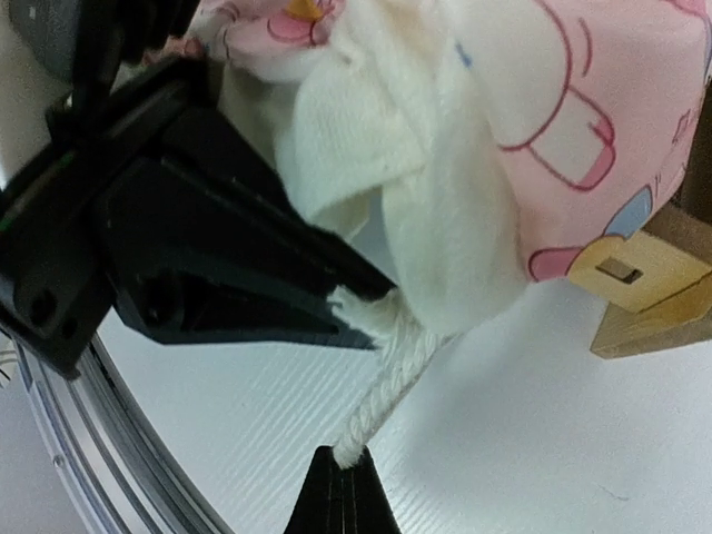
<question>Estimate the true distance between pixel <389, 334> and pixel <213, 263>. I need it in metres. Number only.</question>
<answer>0.044</answer>
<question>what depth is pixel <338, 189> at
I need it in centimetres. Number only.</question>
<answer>7.4</answer>
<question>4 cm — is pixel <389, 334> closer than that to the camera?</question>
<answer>no</answer>
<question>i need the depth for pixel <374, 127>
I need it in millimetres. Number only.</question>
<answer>66</answer>
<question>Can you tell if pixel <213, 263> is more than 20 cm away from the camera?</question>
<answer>no</answer>
